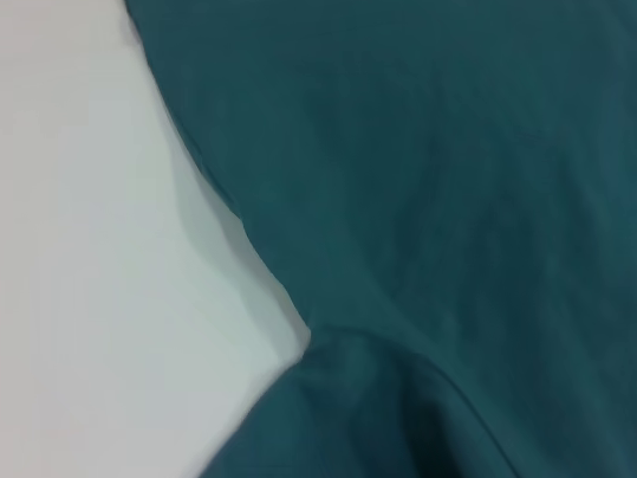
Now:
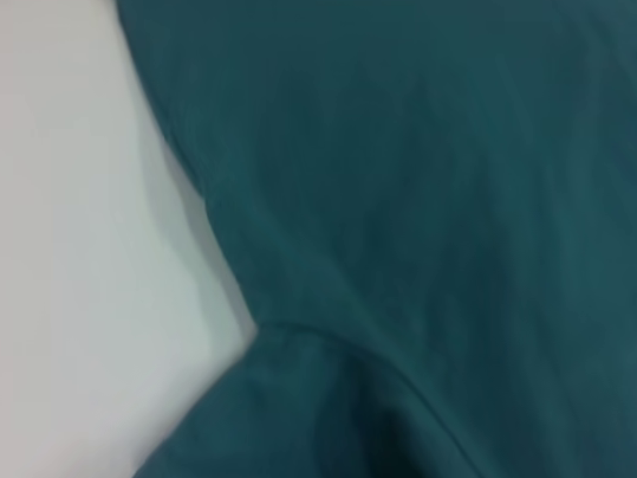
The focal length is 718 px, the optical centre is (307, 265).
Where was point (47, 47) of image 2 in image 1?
[83, 94]
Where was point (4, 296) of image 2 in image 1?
[65, 332]
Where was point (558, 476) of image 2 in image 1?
[598, 457]
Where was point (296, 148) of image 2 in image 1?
[320, 162]
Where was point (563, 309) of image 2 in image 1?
[595, 292]
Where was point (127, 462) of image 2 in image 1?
[187, 474]
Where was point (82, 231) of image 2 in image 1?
[129, 264]
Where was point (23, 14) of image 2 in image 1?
[57, 65]
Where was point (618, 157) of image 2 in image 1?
out of view
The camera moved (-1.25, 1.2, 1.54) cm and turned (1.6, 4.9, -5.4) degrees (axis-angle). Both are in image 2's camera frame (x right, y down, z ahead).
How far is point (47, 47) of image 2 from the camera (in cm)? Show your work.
Same point in image 1: (83, 94)
Lens distortion: small
Corrected for the turn = (83, 94) rotated by (-1.6, -4.9, 5.4) degrees = (32, 87)
Shift in y = 87 - 47 = 40 px
Pixels from centre = 87 - 265 = -178 px
Depth = (focal length * move down - pixels from centre * move ahead) / shift = (718 * 1.2 - (-178) * 1.54) / 40 = (861.6 - (-274.12)) / 40 = 1135.72 / 40 = 28.4 cm
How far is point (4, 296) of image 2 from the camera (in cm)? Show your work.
Same point in image 1: (65, 332)
Lens distortion: small
Corrected for the turn = (65, 332) rotated by (-1.6, -4.9, 5.4) degrees = (-13, 328)
Shift in y = 328 - 296 = 32 px
Pixels from centre = 328 - 265 = 63 px
Depth = (focal length * move down - pixels from centre * move ahead) / shift = (718 * 1.2 - 63 * 1.54) / 32 = (861.6 - 97.02) / 32 = 764.58 / 32 = 23.9 cm
